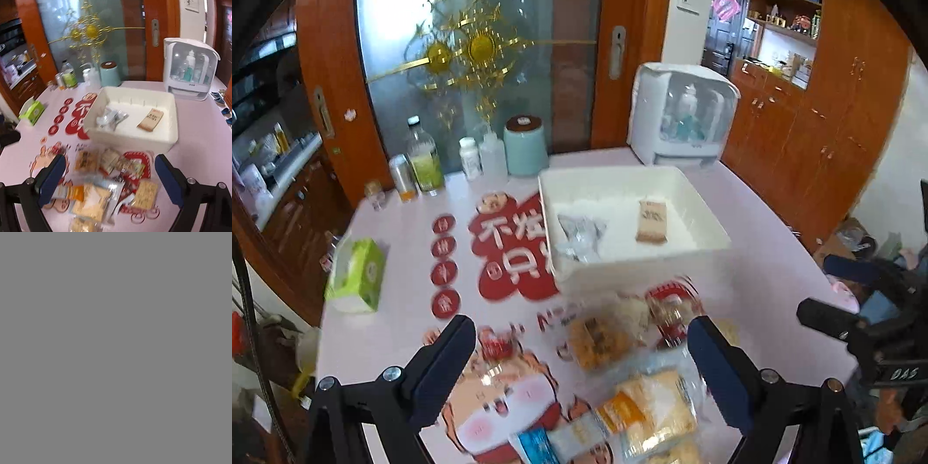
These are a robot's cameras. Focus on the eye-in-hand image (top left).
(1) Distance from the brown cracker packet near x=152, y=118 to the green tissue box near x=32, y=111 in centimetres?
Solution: 57.5 centimetres
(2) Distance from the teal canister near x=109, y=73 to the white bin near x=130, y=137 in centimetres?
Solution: 39.4 centimetres
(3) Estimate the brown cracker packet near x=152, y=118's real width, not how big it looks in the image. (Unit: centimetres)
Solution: 5.8 centimetres
